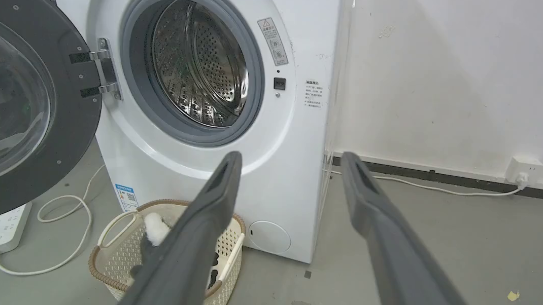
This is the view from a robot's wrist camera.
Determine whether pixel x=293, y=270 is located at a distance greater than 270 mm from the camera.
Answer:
Yes.
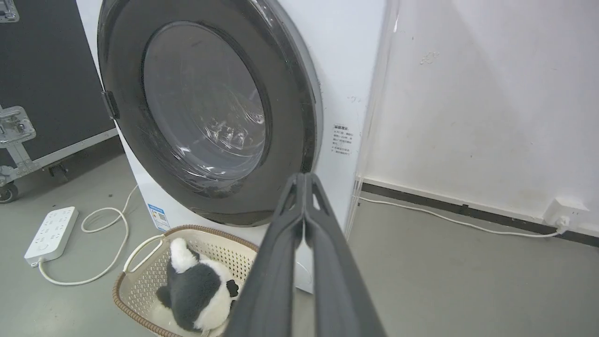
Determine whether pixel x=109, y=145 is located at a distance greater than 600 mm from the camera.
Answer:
Yes.
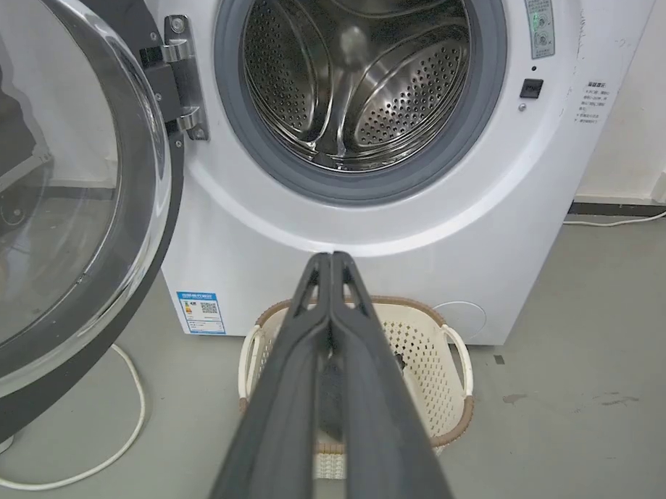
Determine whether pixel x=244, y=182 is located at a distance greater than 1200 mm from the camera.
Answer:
No.
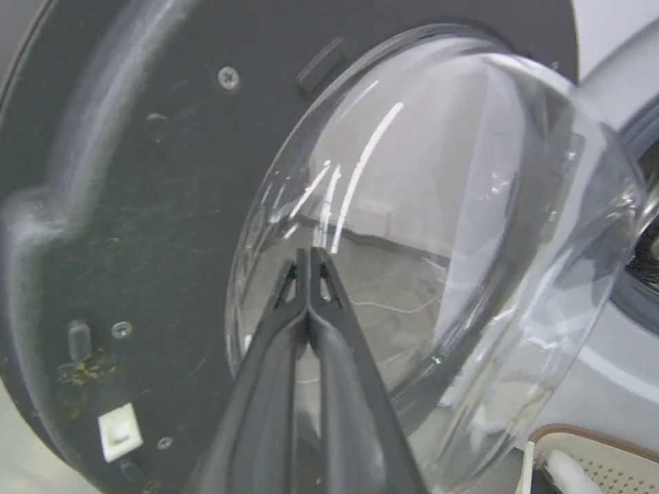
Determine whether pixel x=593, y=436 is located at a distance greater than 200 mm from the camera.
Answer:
Yes.
